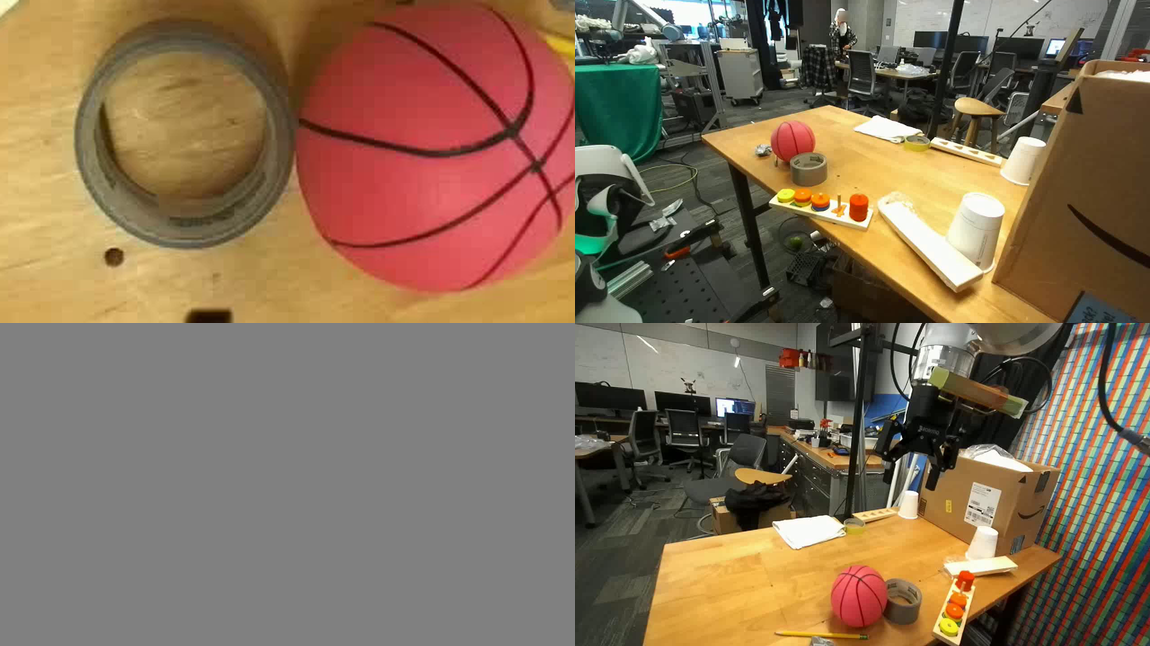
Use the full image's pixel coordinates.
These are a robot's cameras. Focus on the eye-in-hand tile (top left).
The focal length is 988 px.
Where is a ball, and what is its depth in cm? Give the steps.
Pixel: (442, 148)
Endpoints: (375, 278), (506, 18)
Span in pixels = √((506 − 375)² + (278 − 18)²) = 291 px
Real span ≈ 11.1 cm
Distance from the camera = focal length × real span ÷ span in pixels = 988 × 11.1 ÷ 291 = 37.7 cm
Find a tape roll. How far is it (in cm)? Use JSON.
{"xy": [185, 232], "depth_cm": 43.0}
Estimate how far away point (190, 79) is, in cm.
44.6
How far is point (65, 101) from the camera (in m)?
0.441
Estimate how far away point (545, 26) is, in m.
0.463
